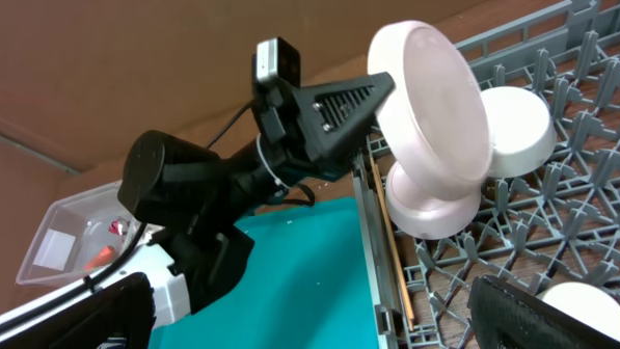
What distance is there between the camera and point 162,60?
68.8 cm

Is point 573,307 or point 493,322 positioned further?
point 573,307

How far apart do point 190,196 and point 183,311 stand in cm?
10.3

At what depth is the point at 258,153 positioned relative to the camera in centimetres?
28.7

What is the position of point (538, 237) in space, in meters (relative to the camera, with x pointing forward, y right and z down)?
(0.399, 0.273, 0.075)

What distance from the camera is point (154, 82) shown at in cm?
73.5

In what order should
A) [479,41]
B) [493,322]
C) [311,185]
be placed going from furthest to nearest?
1. [311,185]
2. [479,41]
3. [493,322]

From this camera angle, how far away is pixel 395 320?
40.3 cm

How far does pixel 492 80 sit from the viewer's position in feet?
1.639

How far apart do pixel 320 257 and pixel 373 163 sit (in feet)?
0.553

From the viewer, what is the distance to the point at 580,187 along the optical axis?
15.59 inches

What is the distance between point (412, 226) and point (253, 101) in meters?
0.241

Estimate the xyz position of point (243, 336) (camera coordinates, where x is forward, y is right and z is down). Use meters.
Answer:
(0.520, -0.102, 0.248)

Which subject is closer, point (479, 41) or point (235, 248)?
point (235, 248)

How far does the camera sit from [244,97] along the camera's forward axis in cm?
78.5

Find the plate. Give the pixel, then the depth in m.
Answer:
(434,99), 0.291 m

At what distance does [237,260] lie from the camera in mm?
315

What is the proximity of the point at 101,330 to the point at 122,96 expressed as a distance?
32.36 inches
